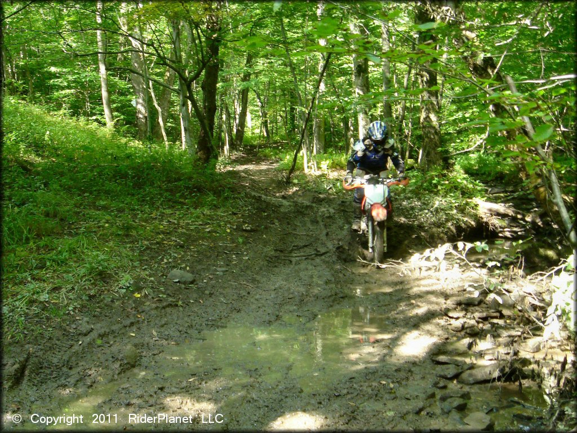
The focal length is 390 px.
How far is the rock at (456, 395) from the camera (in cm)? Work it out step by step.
Edge pixels: (439, 396), (470, 393)
Actual span ≈ 25.7 cm
Apparent span = sqrt((470 - 439)^2 + (396 - 393)^2) = 31 px
Distance from the camera = focal length * actual span / apparent span = 390 * 25.7 / 31 = 323.3 cm
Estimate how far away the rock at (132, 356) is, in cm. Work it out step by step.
Edge pixels: (132, 344), (132, 367)
Actual span ≈ 23.1 cm
Apparent span = 367 - 344 = 23 px
Distance from the camera = focal length * actual span / apparent span = 390 * 23.1 / 23 = 391.7 cm
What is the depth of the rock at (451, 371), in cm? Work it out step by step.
Edge pixels: (436, 371), (463, 371)
Actual span ≈ 25.4 cm
Apparent span = 463 - 436 = 27 px
Distance from the camera = focal length * actual span / apparent span = 390 * 25.4 / 27 = 366.9 cm
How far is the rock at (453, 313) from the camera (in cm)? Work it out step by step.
Edge pixels: (444, 313), (465, 315)
Actual span ≈ 26.6 cm
Apparent span = sqrt((465 - 444)^2 + (315 - 313)^2) = 21 px
Distance from the camera = focal length * actual span / apparent span = 390 * 26.6 / 21 = 494.0 cm
